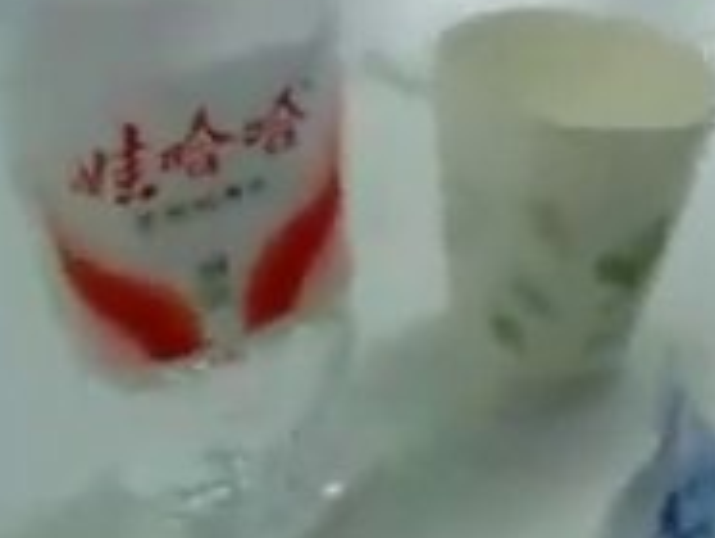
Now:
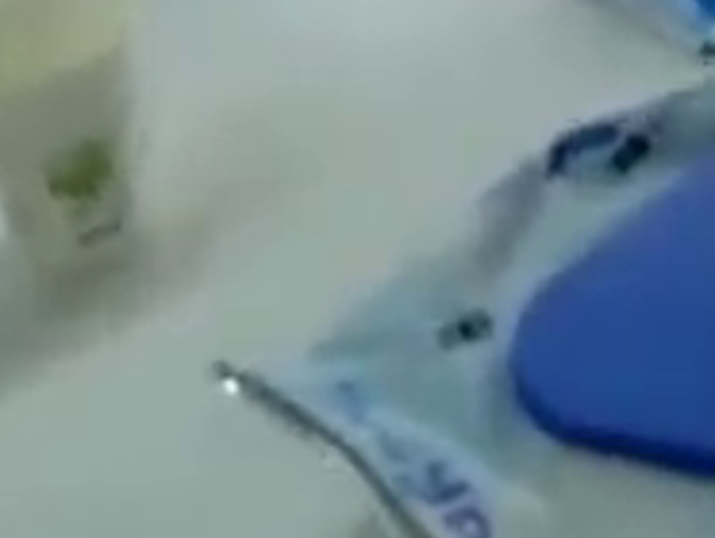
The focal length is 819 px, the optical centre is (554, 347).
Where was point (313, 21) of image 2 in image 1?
hidden
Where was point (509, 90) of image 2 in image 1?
out of view
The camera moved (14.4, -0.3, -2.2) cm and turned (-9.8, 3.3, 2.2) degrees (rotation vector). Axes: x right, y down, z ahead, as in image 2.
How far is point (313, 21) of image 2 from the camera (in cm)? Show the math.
Same point in image 1: hidden, so can't triangulate
Estimated depth ≈ 34.5 cm
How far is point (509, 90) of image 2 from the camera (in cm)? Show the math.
Same point in image 1: out of view, so can't triangulate
Estimated depth ≈ 32.6 cm
